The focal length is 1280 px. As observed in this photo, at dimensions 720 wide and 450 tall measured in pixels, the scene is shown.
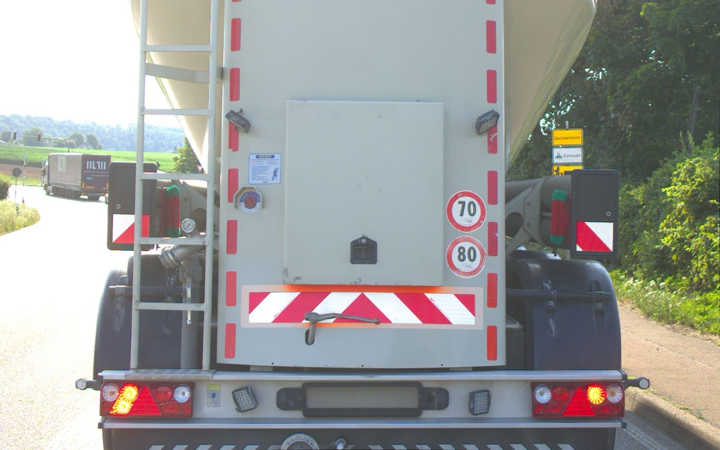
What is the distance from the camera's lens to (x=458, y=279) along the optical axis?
19.6ft

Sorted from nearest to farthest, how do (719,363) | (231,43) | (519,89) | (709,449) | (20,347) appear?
(231,43) → (519,89) → (709,449) → (719,363) → (20,347)

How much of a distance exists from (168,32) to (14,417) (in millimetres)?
3695

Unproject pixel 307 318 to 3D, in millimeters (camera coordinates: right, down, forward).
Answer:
(-228, 443, 5869)

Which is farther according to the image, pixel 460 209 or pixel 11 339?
pixel 11 339

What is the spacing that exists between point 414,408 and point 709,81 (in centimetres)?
2060

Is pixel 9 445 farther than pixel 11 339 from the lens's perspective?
No

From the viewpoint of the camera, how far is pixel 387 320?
5.83 meters

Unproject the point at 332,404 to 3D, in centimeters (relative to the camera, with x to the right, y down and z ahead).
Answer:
(-12, 83, 585)

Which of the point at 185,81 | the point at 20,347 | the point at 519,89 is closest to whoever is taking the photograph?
the point at 519,89

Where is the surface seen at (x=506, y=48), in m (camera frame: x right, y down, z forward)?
(0.70, -0.81, 6.09)

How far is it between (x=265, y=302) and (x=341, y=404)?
0.57 meters

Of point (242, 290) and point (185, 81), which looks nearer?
point (242, 290)

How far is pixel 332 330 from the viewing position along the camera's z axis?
19.3ft

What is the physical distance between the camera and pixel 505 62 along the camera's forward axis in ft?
20.1

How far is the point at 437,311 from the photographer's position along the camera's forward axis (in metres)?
5.88

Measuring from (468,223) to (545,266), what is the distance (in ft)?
6.18

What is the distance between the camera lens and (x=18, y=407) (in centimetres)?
926

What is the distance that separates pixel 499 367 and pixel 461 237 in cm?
62

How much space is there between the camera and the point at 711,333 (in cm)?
1419

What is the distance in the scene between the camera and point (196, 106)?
694cm

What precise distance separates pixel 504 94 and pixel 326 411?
1.70m

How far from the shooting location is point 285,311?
19.2ft
